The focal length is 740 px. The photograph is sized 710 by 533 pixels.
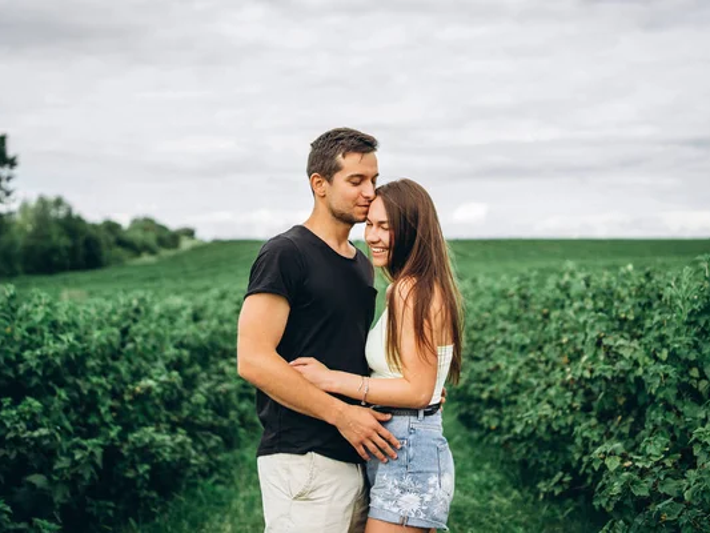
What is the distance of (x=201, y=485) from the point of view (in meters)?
7.65

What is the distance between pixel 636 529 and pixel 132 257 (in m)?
71.2

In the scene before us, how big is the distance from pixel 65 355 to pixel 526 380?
4434 millimetres

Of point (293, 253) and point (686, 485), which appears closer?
point (293, 253)

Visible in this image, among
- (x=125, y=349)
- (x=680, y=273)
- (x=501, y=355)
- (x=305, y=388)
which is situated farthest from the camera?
(x=501, y=355)

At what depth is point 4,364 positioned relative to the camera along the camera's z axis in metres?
5.13

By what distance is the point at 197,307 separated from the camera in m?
11.5

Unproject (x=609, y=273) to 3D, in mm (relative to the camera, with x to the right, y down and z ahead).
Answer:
(2499, 72, 7300)

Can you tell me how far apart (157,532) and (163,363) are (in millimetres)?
1728

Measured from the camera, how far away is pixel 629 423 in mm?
5341

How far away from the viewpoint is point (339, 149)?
11.5ft

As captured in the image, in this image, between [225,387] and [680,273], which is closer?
[680,273]

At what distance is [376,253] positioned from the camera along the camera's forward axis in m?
3.52

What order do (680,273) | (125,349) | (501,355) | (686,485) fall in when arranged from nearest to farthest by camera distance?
1. (686,485)
2. (680,273)
3. (125,349)
4. (501,355)

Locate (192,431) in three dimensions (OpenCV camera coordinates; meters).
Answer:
(-1.80, 1.83, 8.23)

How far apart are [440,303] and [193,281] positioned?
148 feet

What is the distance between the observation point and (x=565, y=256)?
179ft

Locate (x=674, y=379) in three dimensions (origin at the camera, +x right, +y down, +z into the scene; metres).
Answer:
(2.04, 0.72, 4.74)

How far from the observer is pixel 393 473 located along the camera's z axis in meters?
3.25

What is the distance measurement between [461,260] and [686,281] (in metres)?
47.7

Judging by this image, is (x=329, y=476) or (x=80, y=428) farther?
(x=80, y=428)

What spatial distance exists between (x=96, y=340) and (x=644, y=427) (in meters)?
4.40

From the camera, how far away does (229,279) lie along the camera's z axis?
150 ft
